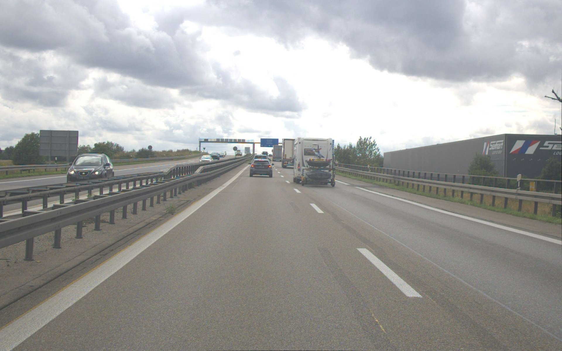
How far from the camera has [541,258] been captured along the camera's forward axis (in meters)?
16.0

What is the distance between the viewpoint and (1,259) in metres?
12.5

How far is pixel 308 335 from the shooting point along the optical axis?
28.3 ft

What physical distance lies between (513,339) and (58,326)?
4014 mm

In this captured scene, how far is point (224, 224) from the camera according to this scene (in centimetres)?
2278

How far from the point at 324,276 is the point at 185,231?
7814 millimetres

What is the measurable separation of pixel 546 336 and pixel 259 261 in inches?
263

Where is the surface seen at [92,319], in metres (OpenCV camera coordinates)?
(-1.76, 1.39, 9.45)

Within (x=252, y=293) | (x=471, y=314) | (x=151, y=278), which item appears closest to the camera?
(x=471, y=314)

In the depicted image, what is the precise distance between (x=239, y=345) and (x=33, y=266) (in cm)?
644

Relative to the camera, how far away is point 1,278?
12330 mm

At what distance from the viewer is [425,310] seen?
33.4 feet

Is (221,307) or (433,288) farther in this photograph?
(433,288)

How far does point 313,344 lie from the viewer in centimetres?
823

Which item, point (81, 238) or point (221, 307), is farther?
point (81, 238)

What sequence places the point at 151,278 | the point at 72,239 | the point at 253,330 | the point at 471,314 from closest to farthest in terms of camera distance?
the point at 253,330 → the point at 471,314 → the point at 151,278 → the point at 72,239

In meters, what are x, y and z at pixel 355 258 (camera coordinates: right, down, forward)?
(1.17, 1.32, 15.38)

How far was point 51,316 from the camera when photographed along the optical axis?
9.57m

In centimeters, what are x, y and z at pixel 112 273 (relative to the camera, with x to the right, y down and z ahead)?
(-218, 132, 1314)

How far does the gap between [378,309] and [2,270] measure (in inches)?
198

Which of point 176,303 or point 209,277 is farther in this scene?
point 209,277

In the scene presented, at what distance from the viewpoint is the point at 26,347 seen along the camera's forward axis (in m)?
8.03

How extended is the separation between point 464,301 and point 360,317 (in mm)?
1666
